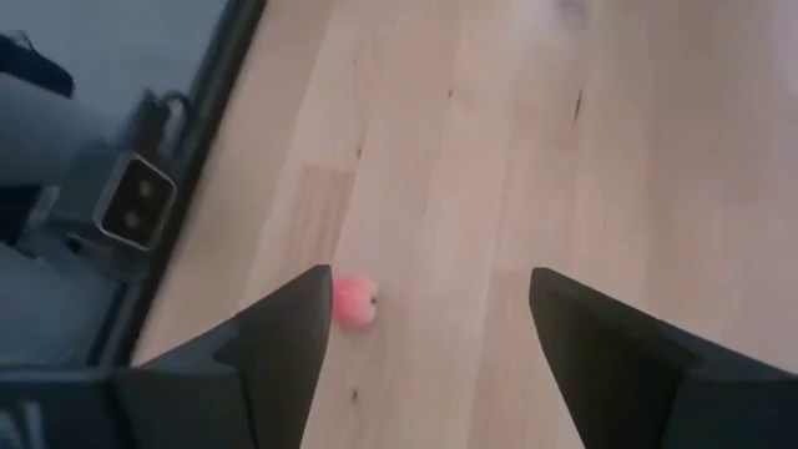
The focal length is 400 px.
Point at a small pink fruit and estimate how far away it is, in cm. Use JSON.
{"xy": [353, 288], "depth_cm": 21.4}
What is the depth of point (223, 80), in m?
0.272
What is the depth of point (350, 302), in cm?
21.2
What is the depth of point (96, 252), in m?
0.231
